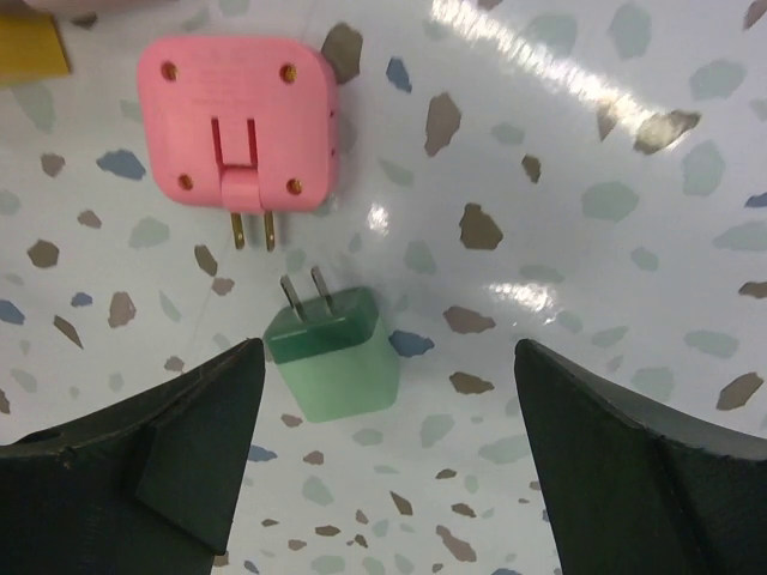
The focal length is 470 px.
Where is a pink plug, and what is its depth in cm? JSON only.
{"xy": [237, 108], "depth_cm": 15.3}
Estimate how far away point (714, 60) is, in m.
0.15
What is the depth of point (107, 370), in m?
0.23
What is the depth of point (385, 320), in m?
0.20
